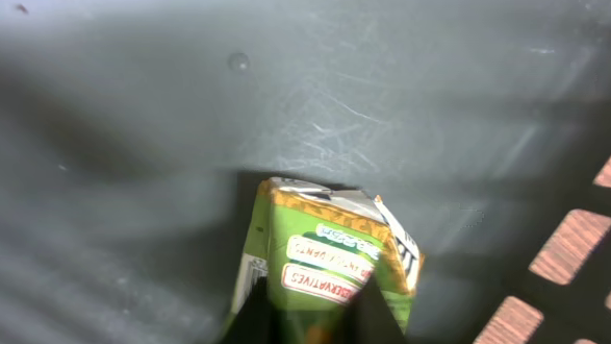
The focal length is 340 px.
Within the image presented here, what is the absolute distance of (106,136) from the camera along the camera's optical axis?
10.2 cm

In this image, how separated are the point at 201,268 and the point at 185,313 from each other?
0.051ft

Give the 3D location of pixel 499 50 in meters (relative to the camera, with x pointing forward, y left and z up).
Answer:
(0.120, -0.069, 0.043)

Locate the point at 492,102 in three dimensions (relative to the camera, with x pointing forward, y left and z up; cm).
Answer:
(12.0, -6.7, 2.5)

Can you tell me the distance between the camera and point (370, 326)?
0.07m

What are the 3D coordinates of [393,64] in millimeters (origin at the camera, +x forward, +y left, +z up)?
(115, -30, 36)

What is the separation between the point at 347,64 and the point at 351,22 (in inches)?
0.54

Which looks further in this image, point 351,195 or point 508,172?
point 508,172

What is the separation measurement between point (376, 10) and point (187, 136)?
74 millimetres

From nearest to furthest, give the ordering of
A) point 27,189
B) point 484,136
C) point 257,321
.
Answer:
point 257,321 → point 27,189 → point 484,136

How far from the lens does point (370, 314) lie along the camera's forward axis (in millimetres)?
68

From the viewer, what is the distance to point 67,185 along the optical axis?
0.331ft

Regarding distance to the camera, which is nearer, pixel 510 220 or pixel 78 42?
pixel 78 42

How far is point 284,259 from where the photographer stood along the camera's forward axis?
0.07m

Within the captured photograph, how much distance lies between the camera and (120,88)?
10.2 centimetres

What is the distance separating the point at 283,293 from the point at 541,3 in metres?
0.13

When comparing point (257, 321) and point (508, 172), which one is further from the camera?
point (508, 172)

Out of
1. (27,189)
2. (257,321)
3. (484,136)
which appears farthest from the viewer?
(484,136)

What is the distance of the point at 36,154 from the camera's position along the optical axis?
0.10 meters

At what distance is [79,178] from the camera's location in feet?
0.33

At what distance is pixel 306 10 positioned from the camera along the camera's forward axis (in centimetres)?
10.9

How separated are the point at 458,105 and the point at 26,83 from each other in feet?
0.45

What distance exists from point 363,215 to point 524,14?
3.96 inches
